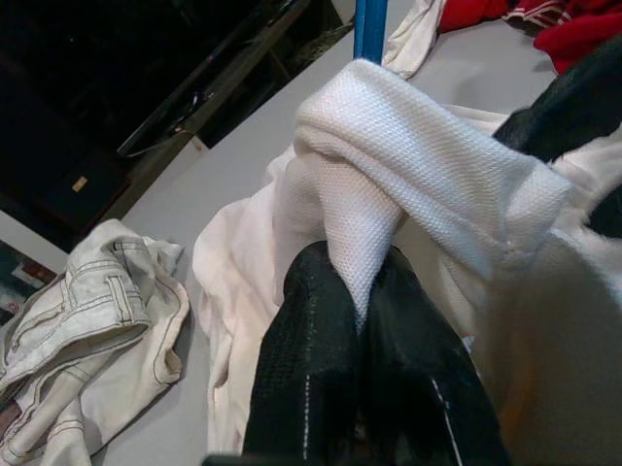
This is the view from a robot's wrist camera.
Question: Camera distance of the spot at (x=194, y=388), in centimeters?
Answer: about 33.4 cm

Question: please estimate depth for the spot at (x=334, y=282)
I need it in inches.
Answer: about 2.7 in

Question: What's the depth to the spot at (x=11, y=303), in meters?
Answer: about 1.013 m

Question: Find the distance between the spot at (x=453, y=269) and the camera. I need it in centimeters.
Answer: about 8.5 cm

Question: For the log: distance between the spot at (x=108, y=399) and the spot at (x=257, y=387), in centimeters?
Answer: about 36.6 cm

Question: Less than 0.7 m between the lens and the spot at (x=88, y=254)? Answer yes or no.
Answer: yes

